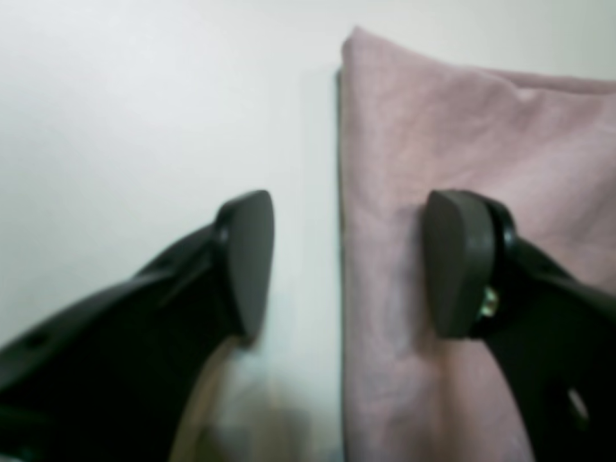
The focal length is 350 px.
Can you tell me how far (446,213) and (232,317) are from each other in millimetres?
62

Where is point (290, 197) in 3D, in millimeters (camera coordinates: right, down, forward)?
(-6, -12, 128)

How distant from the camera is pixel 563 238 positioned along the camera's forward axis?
129mm

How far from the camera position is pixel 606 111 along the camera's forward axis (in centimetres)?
13.5

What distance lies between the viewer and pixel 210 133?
0.121 metres

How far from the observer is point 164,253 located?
84 mm

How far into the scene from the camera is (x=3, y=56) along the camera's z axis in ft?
0.351

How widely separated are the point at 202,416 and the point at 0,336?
0.060 meters

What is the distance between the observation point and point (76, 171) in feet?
0.366

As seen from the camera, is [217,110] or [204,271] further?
[217,110]

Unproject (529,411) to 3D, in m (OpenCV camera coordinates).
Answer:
(0.050, 0.041, 0.072)

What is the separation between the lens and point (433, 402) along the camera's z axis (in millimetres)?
124

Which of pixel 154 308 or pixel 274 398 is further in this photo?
pixel 274 398

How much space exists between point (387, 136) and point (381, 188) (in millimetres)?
19

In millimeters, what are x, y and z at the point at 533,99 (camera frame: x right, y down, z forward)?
(89, -52, 128)

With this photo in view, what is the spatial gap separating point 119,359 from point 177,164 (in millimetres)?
70

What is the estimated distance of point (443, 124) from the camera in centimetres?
12.2

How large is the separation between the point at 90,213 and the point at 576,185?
0.565ft

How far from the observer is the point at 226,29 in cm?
12.2

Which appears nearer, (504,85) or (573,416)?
(573,416)
